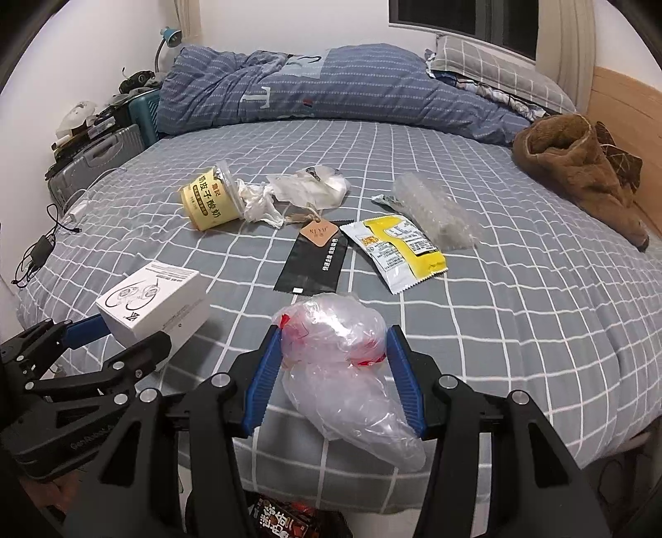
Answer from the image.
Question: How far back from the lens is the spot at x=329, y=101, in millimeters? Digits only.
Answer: 727

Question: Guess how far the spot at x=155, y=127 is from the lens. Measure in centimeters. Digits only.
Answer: 78.2

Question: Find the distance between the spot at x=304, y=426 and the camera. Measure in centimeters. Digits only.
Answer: 15.0

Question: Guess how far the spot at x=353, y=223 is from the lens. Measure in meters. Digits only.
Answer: 0.303

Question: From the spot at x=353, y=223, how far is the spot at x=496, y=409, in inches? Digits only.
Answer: 10.4

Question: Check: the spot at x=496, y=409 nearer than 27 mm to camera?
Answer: No

